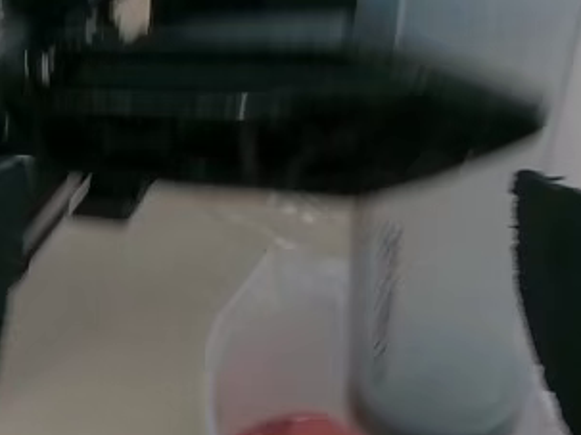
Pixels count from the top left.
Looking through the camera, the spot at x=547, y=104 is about 117 mm away.
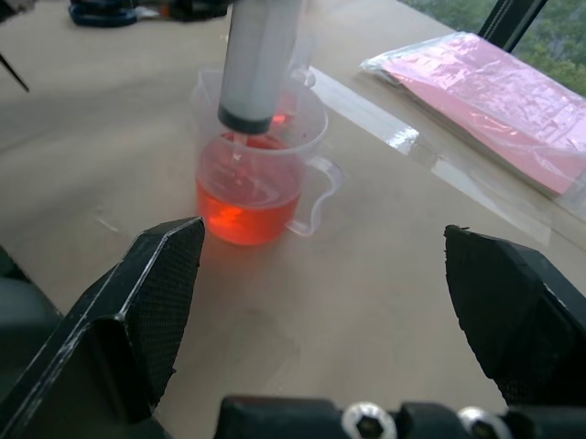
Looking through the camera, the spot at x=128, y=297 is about 62 mm away.
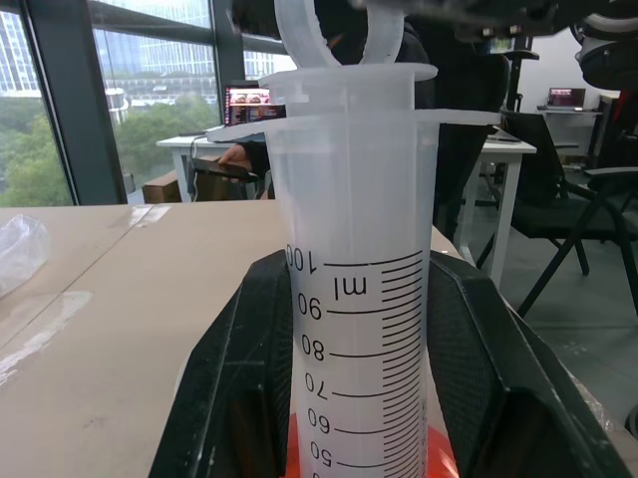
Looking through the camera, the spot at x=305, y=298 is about 84 mm away.
